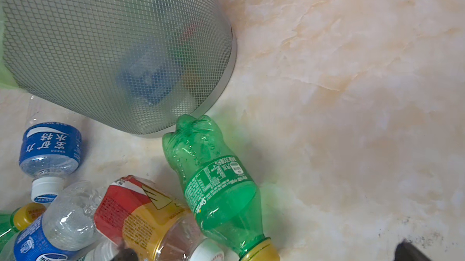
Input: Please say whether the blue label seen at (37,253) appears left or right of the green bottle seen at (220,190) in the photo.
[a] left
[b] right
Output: [a]
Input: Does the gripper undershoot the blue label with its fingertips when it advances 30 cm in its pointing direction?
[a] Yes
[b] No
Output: [b]
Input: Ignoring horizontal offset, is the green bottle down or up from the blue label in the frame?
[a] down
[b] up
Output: [b]
